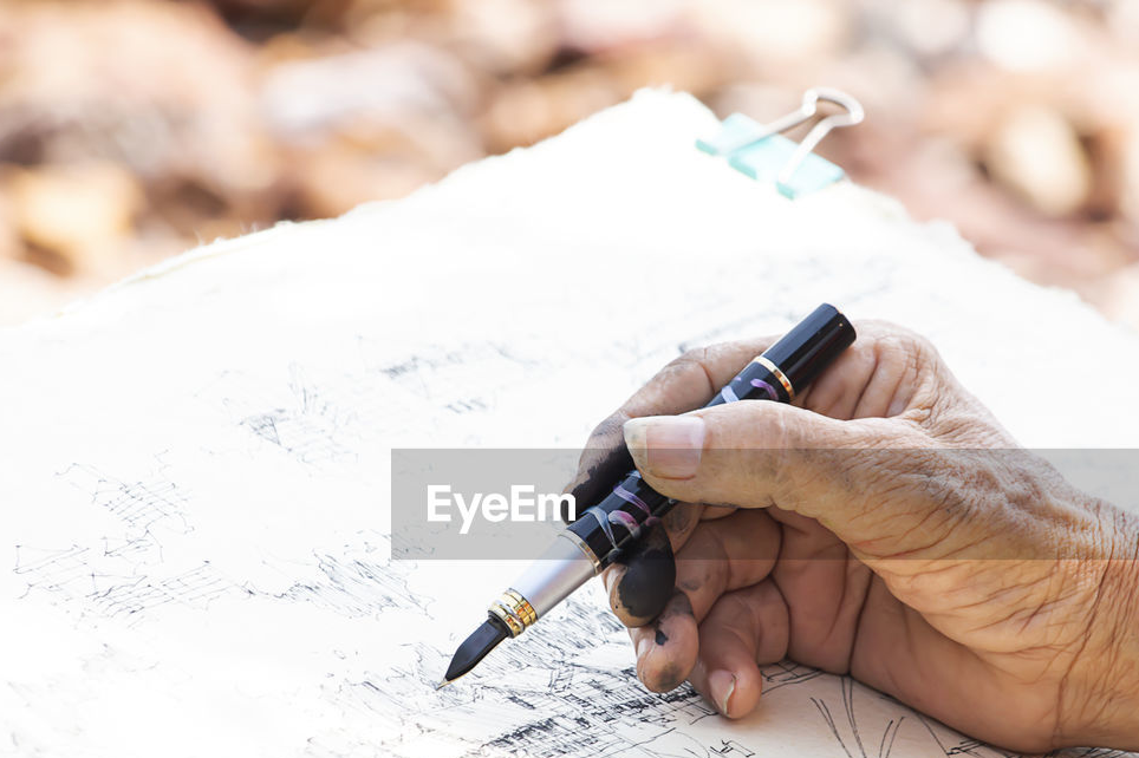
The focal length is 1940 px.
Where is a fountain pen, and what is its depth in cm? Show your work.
Location: (639, 498)
Endpoints: (440, 685), (843, 317)
Span in the image = sqrt((843 - 440)^2 + (685 - 317)^2) = 546 px
Physical span: about 11.0 cm
Depth = focal length * physical span / span in the image = 1940 * 11.0 / 546 = 39.1 cm
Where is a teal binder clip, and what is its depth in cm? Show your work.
Location: (780, 150)
Endpoints: (703, 151), (864, 118)
Span in the image = sqrt((864 - 703)^2 + (151 - 118)^2) = 164 px
Physical span: about 4.9 cm
Depth = focal length * physical span / span in the image = 1940 * 4.9 / 164 = 58.0 cm
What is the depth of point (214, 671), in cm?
37.9
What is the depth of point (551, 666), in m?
0.402
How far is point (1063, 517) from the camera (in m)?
0.399
